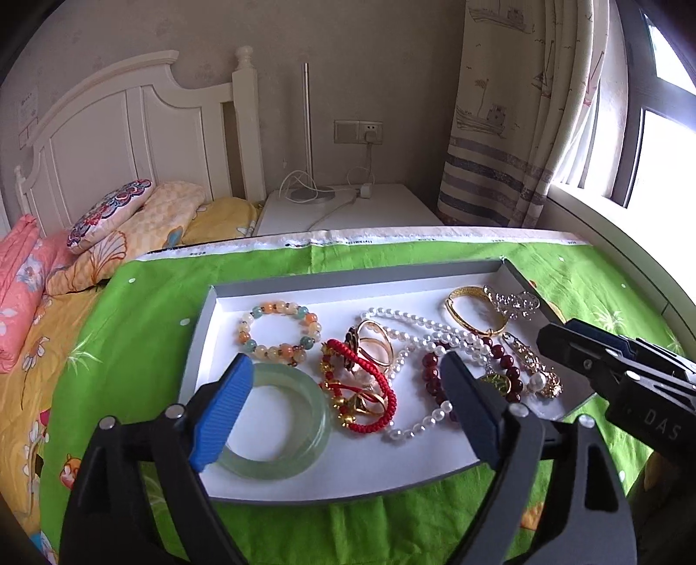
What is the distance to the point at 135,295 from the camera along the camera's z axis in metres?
0.245

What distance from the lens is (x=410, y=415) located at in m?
0.155

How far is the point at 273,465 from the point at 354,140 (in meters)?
0.973

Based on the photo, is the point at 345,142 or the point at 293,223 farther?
the point at 345,142

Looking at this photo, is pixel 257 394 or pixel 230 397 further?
pixel 257 394

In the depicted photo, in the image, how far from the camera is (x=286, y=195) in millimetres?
867

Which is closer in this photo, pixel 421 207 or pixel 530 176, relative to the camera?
pixel 530 176

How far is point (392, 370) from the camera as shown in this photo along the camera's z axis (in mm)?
177

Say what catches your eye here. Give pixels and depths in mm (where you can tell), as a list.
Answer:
- red cord bracelet [374, 404]
- white nightstand [348, 213]: 743 mm
- pastel bead bracelet [279, 330]
- pearl necklace [418, 324]
- jade bangle [279, 420]
- shallow grey tray [270, 290]: 222 mm

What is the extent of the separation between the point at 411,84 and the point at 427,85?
63mm

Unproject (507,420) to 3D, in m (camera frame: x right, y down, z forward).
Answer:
(0.049, 0.041, 0.063)

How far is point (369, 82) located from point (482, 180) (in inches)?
20.17

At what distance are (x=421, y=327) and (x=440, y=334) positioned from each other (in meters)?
0.021

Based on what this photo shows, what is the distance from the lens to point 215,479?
0.115m

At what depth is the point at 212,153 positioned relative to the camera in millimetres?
772

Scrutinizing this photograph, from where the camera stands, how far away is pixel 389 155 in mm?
912

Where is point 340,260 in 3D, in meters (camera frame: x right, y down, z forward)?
(-0.007, -0.027, 0.285)

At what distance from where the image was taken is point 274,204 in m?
0.819
